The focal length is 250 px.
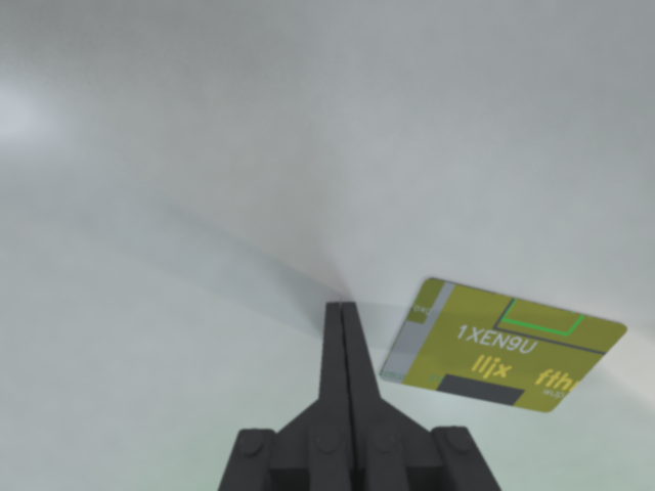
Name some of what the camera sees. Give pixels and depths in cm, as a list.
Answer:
- card [495,347]: 10.3 cm

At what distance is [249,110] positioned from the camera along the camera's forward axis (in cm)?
7.1

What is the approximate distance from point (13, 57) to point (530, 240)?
161mm

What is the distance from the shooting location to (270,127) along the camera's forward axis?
72 millimetres

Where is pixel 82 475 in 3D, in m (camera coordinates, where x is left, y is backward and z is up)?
(0.142, -0.145, -0.133)

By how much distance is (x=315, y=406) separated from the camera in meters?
0.058

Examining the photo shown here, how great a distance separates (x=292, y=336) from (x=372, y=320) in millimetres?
33

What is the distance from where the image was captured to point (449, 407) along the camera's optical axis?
0.390ft

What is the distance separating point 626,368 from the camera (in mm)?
108

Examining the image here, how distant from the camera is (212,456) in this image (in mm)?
136

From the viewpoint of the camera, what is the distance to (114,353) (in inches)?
4.22

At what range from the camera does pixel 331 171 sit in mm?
77

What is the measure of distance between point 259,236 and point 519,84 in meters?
0.087

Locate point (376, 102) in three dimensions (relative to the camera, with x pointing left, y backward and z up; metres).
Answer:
(-0.014, -0.069, 0.040)
